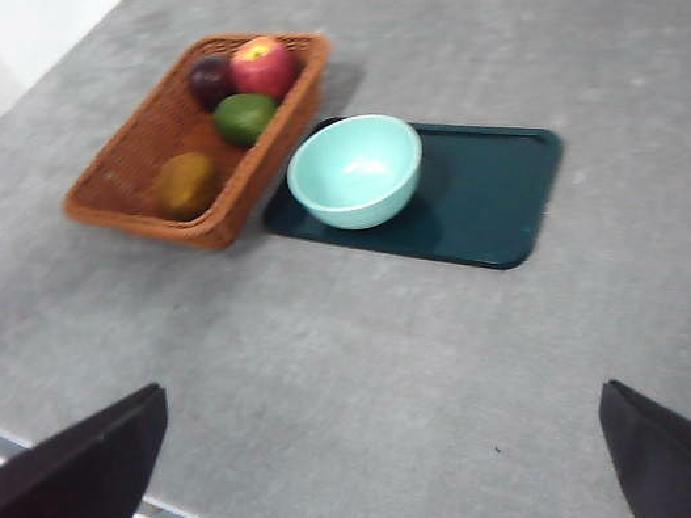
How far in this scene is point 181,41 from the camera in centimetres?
87.8

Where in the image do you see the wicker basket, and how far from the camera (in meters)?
(123,169), 0.655 meters

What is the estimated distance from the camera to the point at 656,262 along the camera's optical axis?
1.469ft

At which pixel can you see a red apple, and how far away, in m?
[264,67], 0.640 m

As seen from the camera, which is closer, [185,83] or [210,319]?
[210,319]

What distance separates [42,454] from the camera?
9.5cm

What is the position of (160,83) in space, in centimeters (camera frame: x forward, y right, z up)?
(69.1, -20.9, 20.0)

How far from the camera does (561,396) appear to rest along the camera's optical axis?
0.408 m

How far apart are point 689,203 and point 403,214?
0.791 feet

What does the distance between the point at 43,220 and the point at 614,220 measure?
2.008 feet

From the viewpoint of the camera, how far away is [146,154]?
67.3 centimetres

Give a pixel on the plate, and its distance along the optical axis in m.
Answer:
[492,196], 0.532 m

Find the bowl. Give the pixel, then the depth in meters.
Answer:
(355, 169), 0.582 meters

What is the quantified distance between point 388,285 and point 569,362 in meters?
0.163

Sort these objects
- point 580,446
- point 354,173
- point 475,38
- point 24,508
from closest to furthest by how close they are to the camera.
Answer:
point 24,508 < point 580,446 < point 354,173 < point 475,38

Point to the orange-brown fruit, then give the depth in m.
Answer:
(185, 184), 0.583 m

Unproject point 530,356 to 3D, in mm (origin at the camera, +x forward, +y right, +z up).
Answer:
(433, 138, -72)

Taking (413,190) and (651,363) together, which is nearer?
(651,363)

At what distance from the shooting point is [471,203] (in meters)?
0.534

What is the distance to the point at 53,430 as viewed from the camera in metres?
0.520

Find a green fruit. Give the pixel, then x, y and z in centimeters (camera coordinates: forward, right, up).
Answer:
[244, 117], at (62.4, -10.4, 14.7)

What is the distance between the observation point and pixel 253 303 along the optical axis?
1.777 ft

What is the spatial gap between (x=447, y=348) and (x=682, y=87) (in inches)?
13.75
